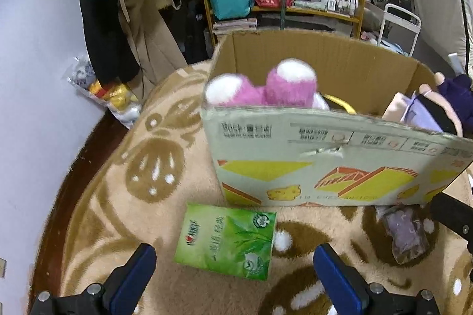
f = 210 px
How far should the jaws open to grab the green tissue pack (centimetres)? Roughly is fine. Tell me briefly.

About 5 cm.

